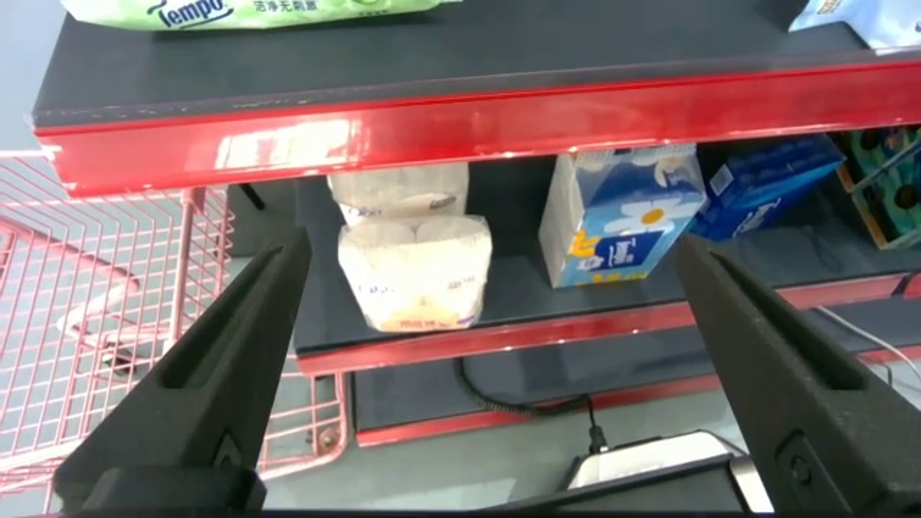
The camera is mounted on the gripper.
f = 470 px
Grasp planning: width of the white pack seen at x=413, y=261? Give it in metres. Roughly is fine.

0.15m

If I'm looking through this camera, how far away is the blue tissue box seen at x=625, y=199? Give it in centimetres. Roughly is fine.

48cm

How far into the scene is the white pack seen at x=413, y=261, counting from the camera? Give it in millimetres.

496mm

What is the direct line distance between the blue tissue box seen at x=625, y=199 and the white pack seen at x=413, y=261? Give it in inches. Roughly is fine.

9in

